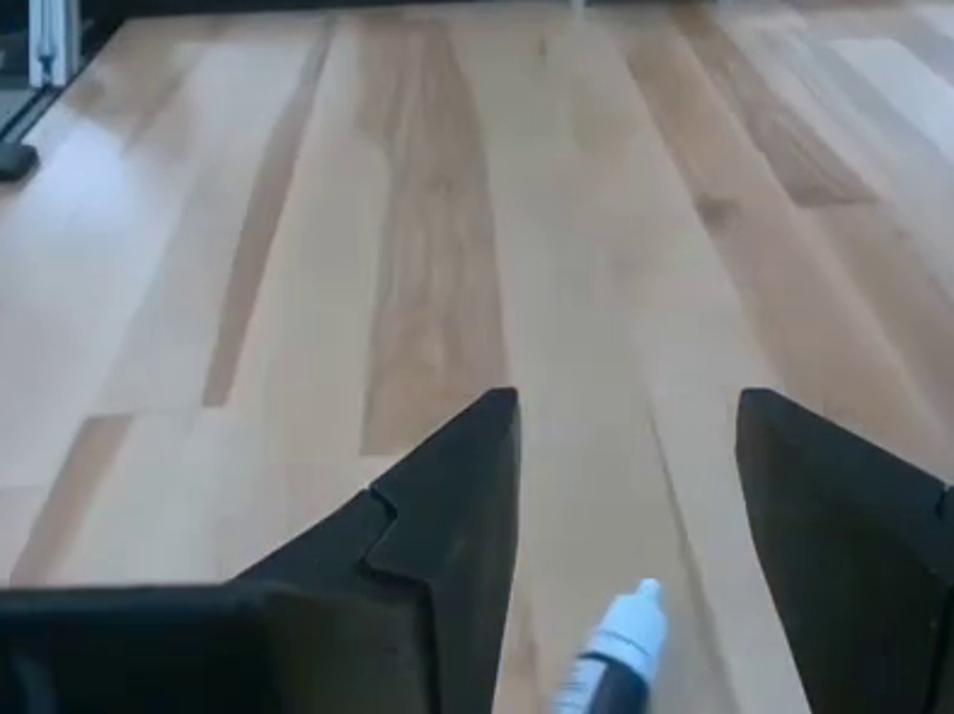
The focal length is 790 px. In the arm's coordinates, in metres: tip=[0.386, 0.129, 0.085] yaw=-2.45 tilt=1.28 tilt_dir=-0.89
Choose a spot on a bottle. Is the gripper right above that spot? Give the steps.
Bottle: at (625, 678)
Where the gripper would land: (595, 699)
Offset right in the picture: about 0.007 m
Offset up in the picture: about 0.005 m
Picture right, in the arm's axes = (cos(yaw), sin(yaw)) = (cos(-2.45), sin(-2.45)) = (-0.770, -0.638)
Picture up, in the arm's axes = (-sin(yaw), cos(yaw)) = (0.638, -0.770)
Move = offset right * picture right + offset up * picture up = 0.007 * (-0.770, -0.638) + 0.005 * (0.638, -0.770) = (-0.002, -0.008) m
Goal = tip + move = (0.386, 0.129) + (-0.002, -0.008) = (0.384, 0.121) m
Distance to move = sqrt((-0.002)^2 + (-0.008)^2) = 0.008 m
Lined up (within 0.02 m)? 0.008 < 0.02, so yes
